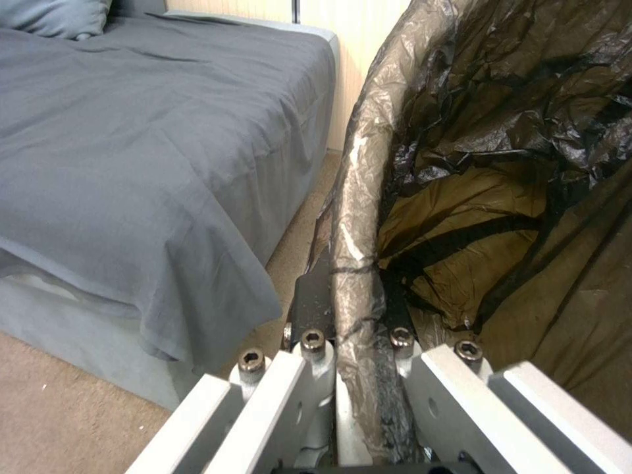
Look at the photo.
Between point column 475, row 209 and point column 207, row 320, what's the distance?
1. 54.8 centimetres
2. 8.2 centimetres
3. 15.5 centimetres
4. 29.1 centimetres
4.

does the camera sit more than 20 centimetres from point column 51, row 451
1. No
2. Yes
2.

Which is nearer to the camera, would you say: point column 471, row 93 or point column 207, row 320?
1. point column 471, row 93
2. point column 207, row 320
1.

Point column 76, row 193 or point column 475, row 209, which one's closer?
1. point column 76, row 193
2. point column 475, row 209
2.

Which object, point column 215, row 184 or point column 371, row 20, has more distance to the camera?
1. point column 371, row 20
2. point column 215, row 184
1.

